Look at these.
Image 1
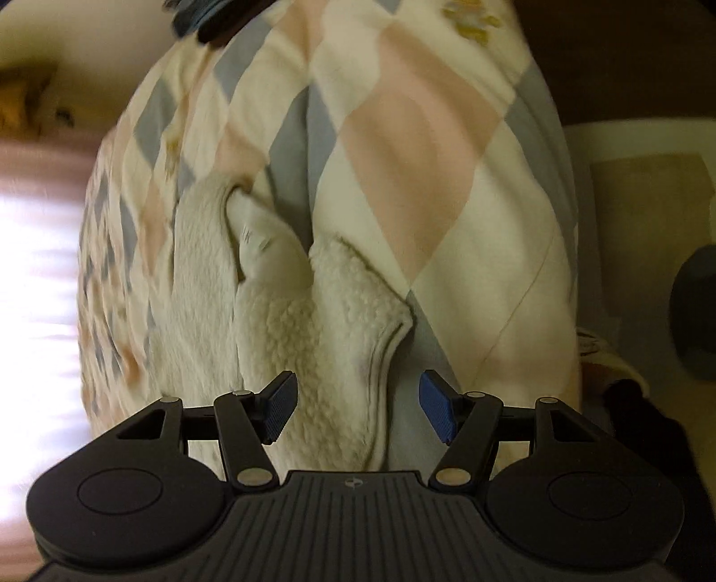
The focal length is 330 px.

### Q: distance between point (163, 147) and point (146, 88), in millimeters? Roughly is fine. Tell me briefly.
They're about 204 millimetres apart.

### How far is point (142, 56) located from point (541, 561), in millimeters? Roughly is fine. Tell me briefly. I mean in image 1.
roughly 2218 millimetres

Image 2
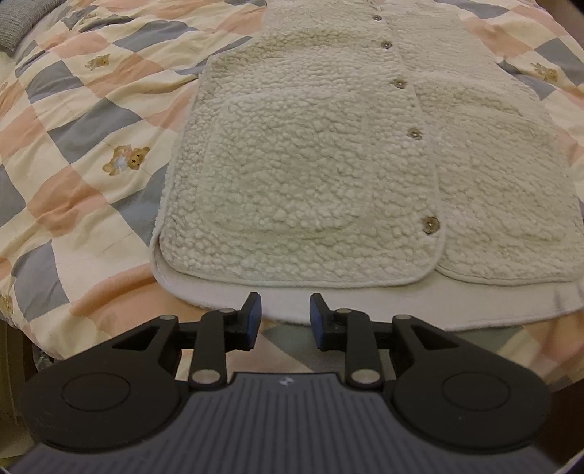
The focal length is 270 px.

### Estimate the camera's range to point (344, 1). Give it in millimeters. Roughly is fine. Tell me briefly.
328 millimetres.

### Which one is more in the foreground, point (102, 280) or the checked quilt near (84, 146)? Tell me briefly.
It looks like point (102, 280) is nearer.

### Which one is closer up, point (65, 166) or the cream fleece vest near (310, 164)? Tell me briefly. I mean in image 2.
The cream fleece vest near (310, 164).

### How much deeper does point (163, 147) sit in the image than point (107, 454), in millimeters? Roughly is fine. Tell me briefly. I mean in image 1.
Point (163, 147) sits 417 millimetres further back.

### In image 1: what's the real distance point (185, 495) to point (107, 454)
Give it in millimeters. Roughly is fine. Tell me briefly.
~25 millimetres

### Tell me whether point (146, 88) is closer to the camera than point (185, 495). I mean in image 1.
Nope.

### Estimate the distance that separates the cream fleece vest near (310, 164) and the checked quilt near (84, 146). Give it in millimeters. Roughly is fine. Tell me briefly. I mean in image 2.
Roughly 343 millimetres in a straight line.

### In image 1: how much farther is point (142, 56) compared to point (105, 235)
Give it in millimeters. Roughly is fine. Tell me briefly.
By about 446 millimetres.

